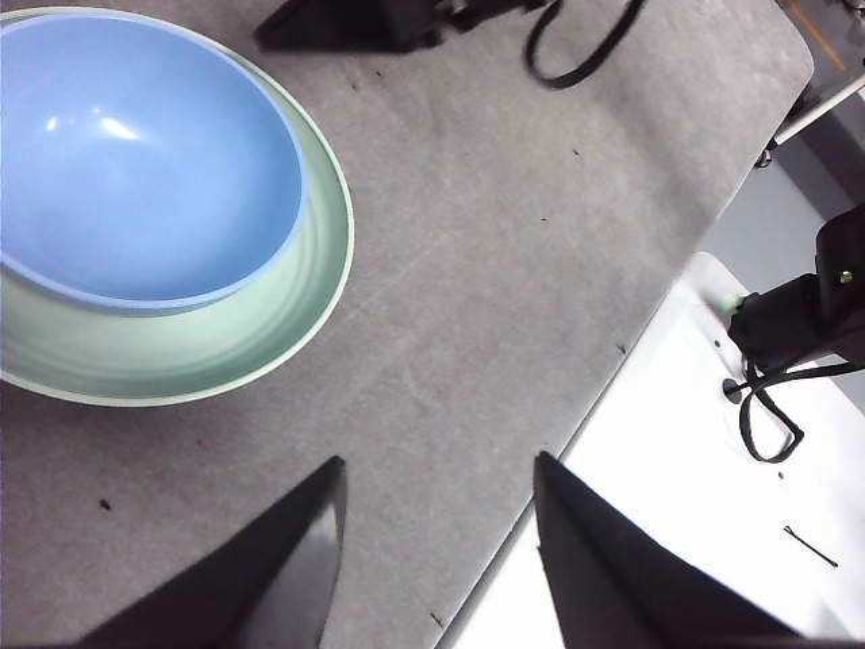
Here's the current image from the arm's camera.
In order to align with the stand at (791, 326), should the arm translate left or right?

right

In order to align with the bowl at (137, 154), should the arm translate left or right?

left

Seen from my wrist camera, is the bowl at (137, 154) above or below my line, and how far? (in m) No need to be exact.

up by 0.05 metres

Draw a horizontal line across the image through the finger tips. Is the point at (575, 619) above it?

no

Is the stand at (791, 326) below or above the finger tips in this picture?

above

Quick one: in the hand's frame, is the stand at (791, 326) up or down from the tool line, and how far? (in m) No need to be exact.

down by 0.09 metres

